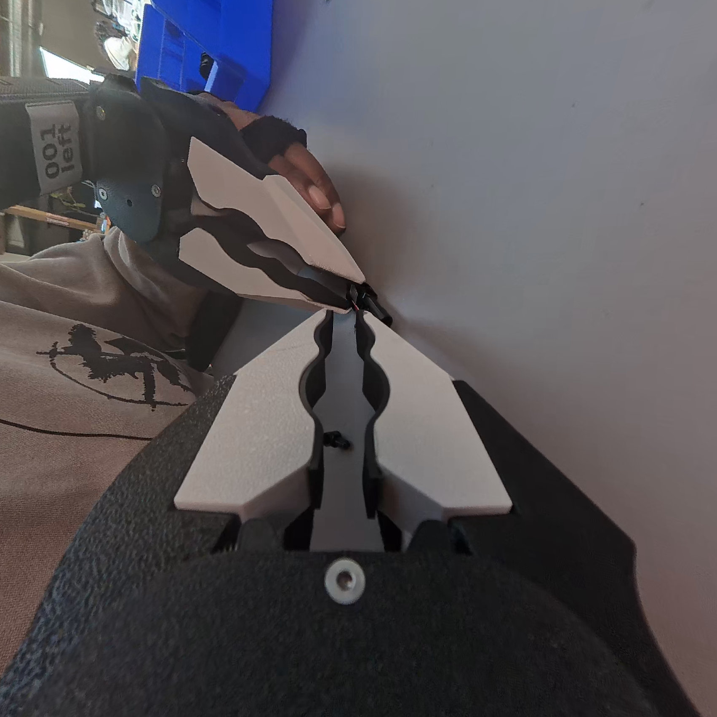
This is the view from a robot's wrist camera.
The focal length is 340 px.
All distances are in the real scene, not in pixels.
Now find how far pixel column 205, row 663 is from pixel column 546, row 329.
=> Straight line: 109 mm.
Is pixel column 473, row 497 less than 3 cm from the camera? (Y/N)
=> N
